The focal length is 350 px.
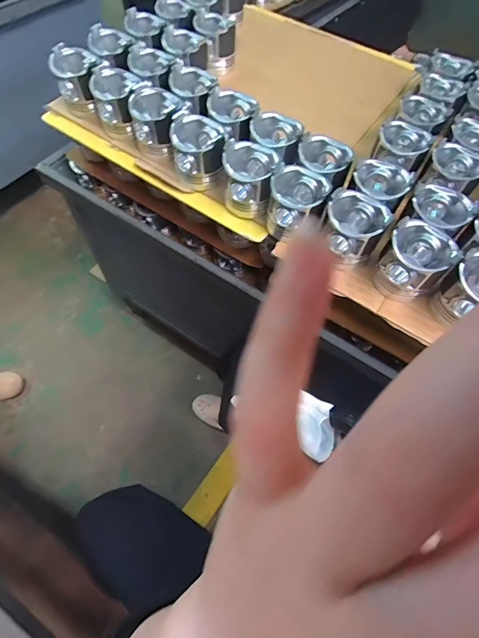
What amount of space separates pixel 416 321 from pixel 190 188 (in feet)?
1.335

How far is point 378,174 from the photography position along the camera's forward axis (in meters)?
0.527

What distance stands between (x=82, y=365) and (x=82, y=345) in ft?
0.237

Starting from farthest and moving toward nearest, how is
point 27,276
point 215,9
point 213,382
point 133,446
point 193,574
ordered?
point 27,276 > point 213,382 > point 133,446 > point 215,9 > point 193,574

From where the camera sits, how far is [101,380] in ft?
4.224

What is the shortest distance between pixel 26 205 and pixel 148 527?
4.564 feet

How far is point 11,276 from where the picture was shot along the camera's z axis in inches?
52.44

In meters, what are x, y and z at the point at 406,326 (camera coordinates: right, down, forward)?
(0.226, 0.011, 0.472)

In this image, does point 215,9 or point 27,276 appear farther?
point 27,276

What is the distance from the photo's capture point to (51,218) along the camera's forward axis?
4.808ft

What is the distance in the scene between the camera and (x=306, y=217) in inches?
19.10

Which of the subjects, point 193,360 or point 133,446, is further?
point 193,360

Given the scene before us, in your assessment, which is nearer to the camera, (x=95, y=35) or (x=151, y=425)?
(x=95, y=35)

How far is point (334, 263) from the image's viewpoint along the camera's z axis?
0.508m

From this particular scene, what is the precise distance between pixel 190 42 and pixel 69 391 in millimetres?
950

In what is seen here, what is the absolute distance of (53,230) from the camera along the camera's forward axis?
1450 millimetres

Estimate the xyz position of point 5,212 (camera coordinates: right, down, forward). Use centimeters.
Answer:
(-94.2, -42.8, 140.3)

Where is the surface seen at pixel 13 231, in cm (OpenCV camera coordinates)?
(-91.3, -35.5, 141.3)

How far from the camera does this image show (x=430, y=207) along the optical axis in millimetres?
521

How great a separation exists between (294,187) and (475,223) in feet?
0.812

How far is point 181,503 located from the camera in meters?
1.021

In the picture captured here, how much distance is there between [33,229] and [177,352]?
802 millimetres

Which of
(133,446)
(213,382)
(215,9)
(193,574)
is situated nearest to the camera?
(193,574)
